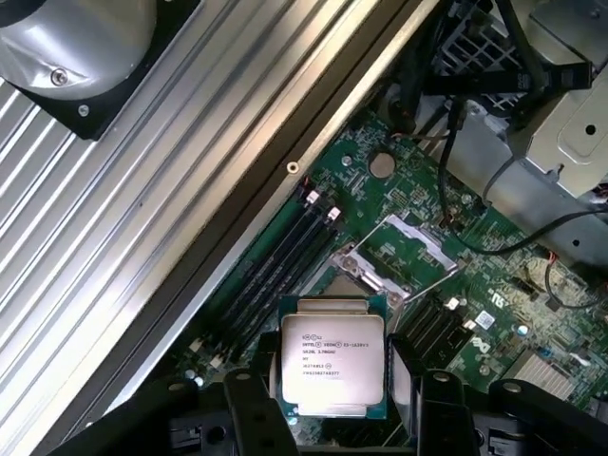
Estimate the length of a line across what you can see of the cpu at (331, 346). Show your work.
Actual span ≈ 4.5 cm
Endpoints: (331, 295), (331, 417)
Span in the image = 417 − 295 = 122 px
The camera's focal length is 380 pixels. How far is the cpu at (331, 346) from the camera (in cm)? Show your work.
Distance from the camera = focal length × actual span / span in the image = 380 × 4.5 / 122 = 14.0 cm
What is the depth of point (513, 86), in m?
0.240
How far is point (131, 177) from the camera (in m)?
0.327
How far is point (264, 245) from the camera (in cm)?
30.1
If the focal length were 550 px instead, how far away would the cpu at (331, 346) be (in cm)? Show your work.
Distance from the camera = focal length × actual span / span in the image = 550 × 4.5 / 122 = 20.3 cm
